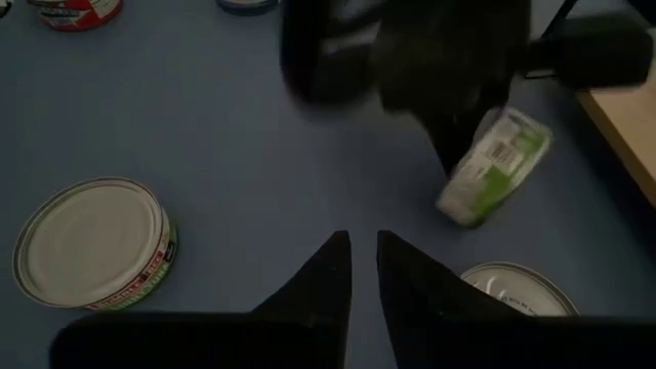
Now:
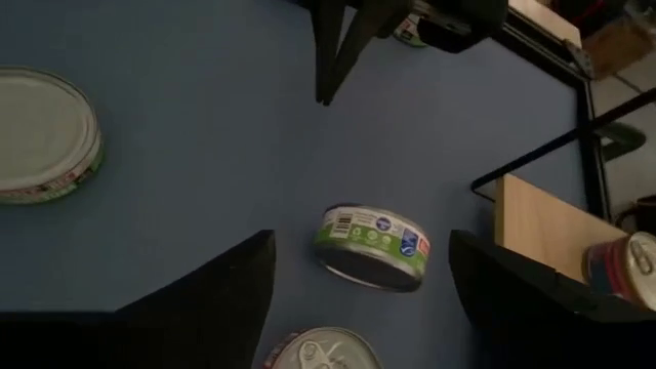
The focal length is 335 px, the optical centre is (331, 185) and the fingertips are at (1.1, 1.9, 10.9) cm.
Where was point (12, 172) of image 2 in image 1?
[112, 274]
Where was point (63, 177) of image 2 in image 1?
[153, 259]
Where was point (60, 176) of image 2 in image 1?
[151, 259]
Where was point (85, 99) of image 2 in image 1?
[137, 186]
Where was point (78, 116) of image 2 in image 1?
[140, 202]
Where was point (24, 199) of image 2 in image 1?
[132, 296]
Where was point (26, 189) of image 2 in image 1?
[130, 283]
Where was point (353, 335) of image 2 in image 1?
[506, 266]
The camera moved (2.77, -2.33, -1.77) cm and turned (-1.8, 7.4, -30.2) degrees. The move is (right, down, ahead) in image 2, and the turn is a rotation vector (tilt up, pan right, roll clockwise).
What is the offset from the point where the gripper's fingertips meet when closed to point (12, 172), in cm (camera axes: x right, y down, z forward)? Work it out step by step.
Match in image 1: (112, 274)
Lens distortion: small
Without the rotation = (112, 274) rotated by (1.8, -7.4, 30.2) degrees = (32, 126)
Parallax in y = 126 − 172 = -46 px
Pixels from centre = 126 − 185 = -59 px
Depth = (focal length × move down − pixels from centre × move ahead) / parallax = (335 × (-2.33) − (-59) × (-1.77)) / (-46) = (-780.55 − 104.43) / (-46) = -884.98 / (-46) = 19.2 cm
Right of the camera ≈ -18.5 cm
Down from the camera ≈ -0.8 cm
From the fingertips = (right, down, depth) − fingertips = (-18.5, -0.8, 19.2) − (1.1, 1.9, 10.9) = (-19.6, -2.7, 8.3) cm
Between the fingers? no
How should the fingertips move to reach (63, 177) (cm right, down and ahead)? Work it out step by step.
Match in image 1: (153, 259)
Lens distortion: small
Without the rotation = (153, 259) rotated by (1.8, -7.4, 30.2) degrees = (83, 135)
Parallax in y = 135 − 177 = -42 px
Pixels from centre = 135 − 185 = -50 px
Depth = (focal length × move down − pixels from centre × move ahead) / parallax = (335 × (-2.33) − (-50) × (-1.77)) / (-42) = (-780.55 − 88.5) / (-42) = -869.05 / (-42) = 20.7 cm
Right of the camera ≈ -16.8 cm
Down from the camera ≈ -0.5 cm
From the fingertips = (right, down, depth) − fingertips = (-16.8, -0.5, 20.7) − (1.1, 1.9, 10.9) = (-17.9, -2.4, 9.8) cm
Between the fingers? no
